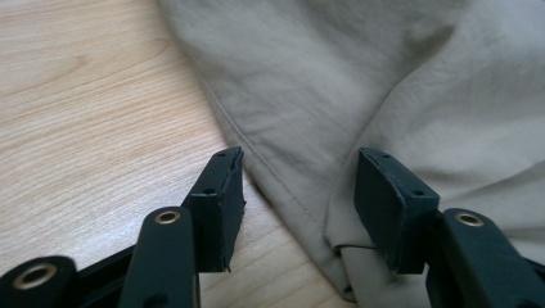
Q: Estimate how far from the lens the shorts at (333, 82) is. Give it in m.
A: 0.133 m
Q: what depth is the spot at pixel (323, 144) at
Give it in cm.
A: 10.9 cm
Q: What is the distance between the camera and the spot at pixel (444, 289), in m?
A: 0.065 m
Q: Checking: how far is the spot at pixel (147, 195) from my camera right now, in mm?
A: 108 mm
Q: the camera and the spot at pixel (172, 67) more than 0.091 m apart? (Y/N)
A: Y
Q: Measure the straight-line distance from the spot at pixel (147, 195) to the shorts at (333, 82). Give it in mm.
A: 96 mm
